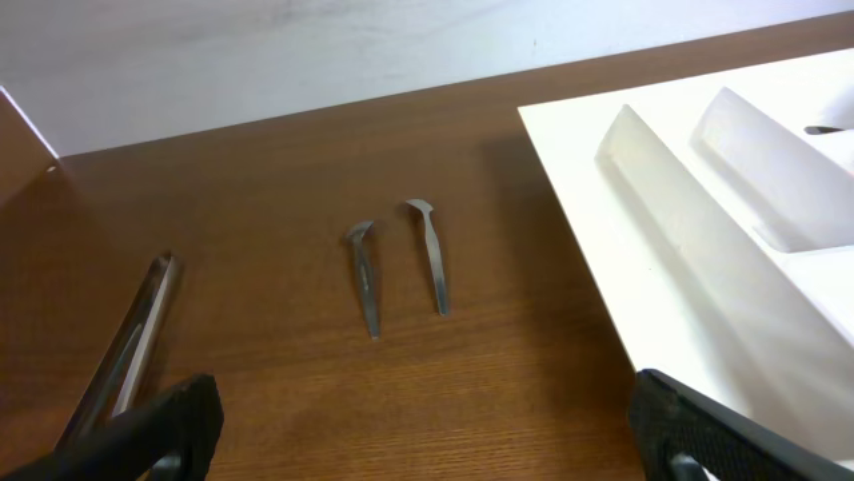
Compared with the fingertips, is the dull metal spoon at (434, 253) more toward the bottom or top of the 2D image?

top

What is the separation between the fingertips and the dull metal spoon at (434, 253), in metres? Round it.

0.24 metres

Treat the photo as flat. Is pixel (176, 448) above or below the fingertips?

below

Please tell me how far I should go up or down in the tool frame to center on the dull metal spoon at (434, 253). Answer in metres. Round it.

down: 0.08 metres

